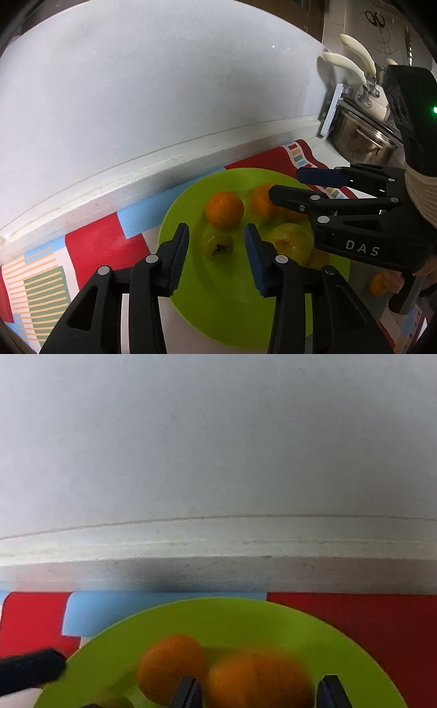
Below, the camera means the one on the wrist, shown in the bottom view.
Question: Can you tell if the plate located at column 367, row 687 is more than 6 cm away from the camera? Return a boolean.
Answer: true

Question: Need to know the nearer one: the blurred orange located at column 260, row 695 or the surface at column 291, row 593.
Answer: The blurred orange located at column 260, row 695 is nearer the lens.

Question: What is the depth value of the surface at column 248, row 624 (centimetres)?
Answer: Close to 19.1 cm.

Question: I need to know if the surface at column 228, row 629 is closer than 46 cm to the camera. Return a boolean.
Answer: true

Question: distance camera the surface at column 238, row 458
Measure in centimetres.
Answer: Roughly 18.5 cm from the viewpoint.

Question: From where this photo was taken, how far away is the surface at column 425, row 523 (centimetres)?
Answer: Roughly 18.1 cm.

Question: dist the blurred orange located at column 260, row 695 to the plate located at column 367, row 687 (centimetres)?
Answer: Somewhere around 8.2 cm.

